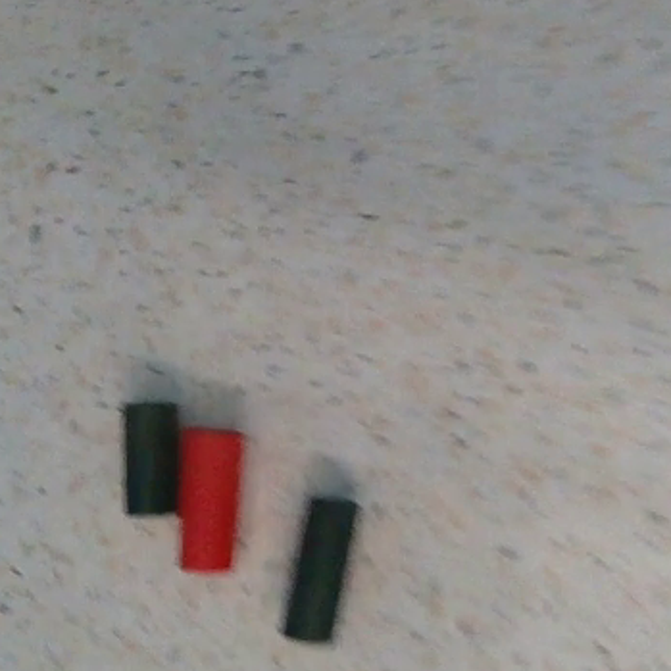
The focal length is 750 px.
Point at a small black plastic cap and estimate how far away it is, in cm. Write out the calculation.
Location: (331, 518)
Opposite edges: (305, 641), (336, 498)
Span in pixels = √((336 - 305)² + (641 - 498)²) = 146 px
Actual span ≈ 3.8 cm
Depth = focal length × actual span / span in pixels = 750 × 3.8 / 146 = 19.5 cm
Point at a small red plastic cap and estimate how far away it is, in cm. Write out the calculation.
Location: (212, 454)
Opposite edges: (206, 572), (213, 430)
Span in pixels = √((213 - 206)² + (572 - 430)²) = 142 px
Actual span ≈ 3.7 cm
Depth = focal length × actual span / span in pixels = 750 × 3.7 / 142 = 19.5 cm
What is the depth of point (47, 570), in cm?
21.7
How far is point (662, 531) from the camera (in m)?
0.195
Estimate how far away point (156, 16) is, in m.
0.210
